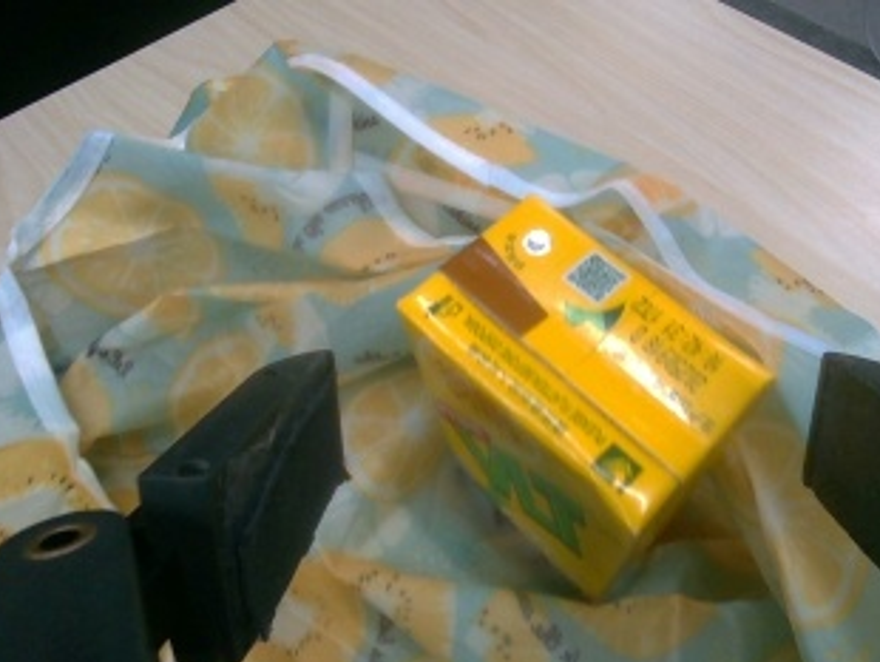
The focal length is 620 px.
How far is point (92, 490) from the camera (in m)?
0.156
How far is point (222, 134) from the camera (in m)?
0.199
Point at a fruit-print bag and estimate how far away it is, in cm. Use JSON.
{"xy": [222, 248], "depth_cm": 20.3}
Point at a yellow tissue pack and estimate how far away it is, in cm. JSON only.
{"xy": [594, 390], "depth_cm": 11.0}
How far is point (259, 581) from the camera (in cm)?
7.0
